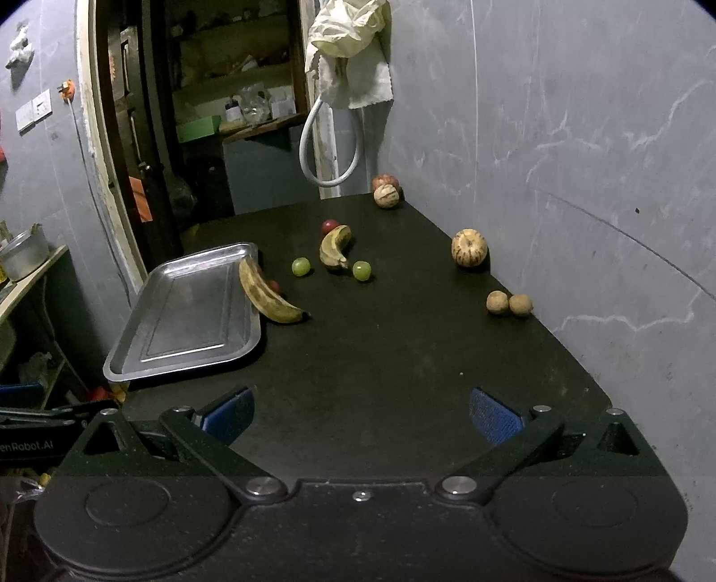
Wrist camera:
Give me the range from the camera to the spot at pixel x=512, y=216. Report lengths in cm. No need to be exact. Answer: The camera is 38 cm from the spot at pixel x=512, y=216.
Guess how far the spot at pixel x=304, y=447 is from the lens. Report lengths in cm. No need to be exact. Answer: The depth is 25 cm.
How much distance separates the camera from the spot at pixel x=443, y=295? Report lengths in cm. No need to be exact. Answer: It's about 42 cm away.
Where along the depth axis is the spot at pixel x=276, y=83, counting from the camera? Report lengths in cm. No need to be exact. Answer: The depth is 179 cm.
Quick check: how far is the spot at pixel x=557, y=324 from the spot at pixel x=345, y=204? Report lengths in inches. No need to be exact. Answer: It's about 21 in.
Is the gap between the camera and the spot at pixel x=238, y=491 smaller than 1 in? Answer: no
